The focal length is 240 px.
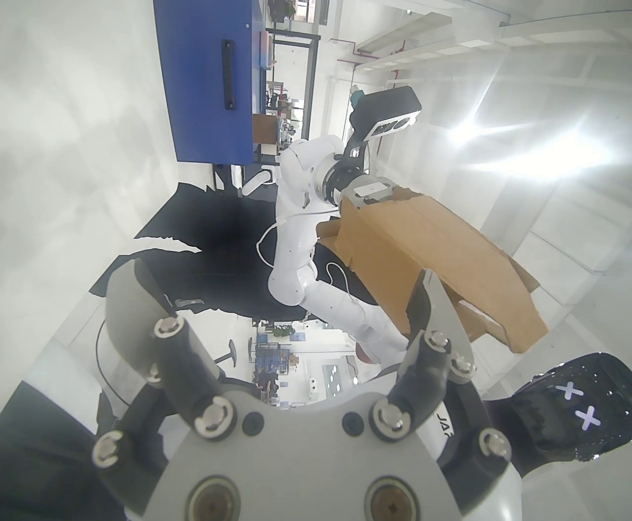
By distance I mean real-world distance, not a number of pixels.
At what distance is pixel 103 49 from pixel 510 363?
5.792m

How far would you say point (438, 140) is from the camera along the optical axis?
5.508 metres

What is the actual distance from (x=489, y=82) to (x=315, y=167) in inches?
249.73

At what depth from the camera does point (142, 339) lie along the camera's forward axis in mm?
75

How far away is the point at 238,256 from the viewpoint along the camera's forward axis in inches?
28.59

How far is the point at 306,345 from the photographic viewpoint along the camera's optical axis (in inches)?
240.07

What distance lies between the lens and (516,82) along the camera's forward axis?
4037mm

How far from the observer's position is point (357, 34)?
5549 millimetres

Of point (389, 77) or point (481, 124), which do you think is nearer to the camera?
point (481, 124)

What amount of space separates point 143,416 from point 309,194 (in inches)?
14.02

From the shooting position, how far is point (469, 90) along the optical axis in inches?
185.33

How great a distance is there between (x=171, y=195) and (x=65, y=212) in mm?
267

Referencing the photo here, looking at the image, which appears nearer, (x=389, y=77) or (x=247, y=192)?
(x=247, y=192)

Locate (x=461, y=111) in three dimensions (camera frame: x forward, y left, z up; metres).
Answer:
(4.920, -3.374, 3.250)

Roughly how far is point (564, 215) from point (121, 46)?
593.9 centimetres

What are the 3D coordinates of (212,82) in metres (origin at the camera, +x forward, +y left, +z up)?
(0.527, 0.220, 0.413)

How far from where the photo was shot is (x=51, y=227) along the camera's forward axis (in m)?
0.216

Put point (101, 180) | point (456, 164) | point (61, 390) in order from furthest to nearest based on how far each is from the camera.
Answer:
point (456, 164)
point (61, 390)
point (101, 180)

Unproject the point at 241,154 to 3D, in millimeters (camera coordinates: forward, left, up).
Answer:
(640, 179, 290)

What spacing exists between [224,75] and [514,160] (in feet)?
19.295

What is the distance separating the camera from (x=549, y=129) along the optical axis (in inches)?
152.47

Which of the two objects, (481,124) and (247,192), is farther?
(481,124)

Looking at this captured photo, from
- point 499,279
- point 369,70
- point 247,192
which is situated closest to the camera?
point 499,279
